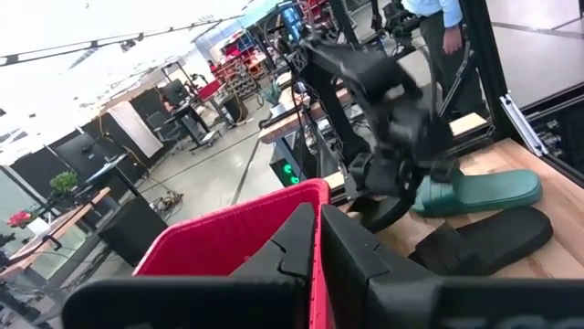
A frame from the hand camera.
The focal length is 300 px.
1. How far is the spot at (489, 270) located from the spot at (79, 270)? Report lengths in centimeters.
392.7 cm
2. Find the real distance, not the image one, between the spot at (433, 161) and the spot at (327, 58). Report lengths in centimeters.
26.9 cm
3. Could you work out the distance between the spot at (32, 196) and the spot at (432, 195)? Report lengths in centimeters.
440.7 cm
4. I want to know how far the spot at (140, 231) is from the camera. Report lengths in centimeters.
335.9 cm
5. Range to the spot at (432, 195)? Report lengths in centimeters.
63.5 cm
